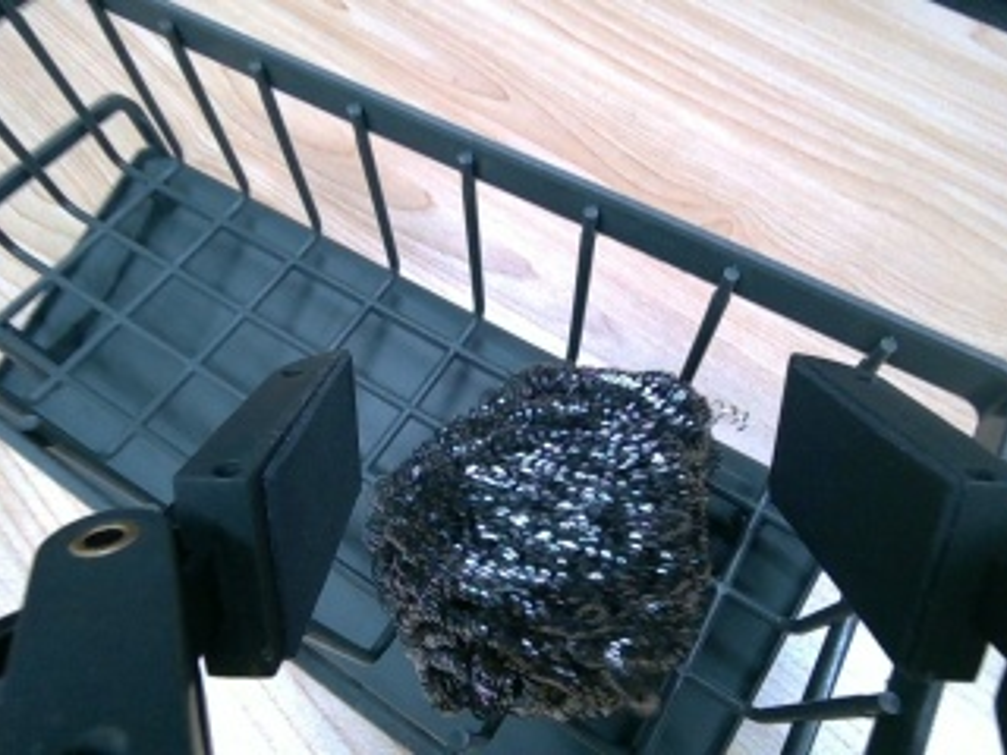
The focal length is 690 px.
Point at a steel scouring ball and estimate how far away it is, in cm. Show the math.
Position in the image: (539, 526)
Edges: (536, 711), (544, 369)
Size in the image = √((544 − 536)² + (711 − 369)²) = 342 px
True size ≈ 5.7 cm
Depth = focal length × true size / size in the image = 690 × 5.7 / 342 = 11.5 cm
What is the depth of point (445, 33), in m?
0.306
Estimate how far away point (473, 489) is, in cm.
11.3
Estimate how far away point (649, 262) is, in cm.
24.2
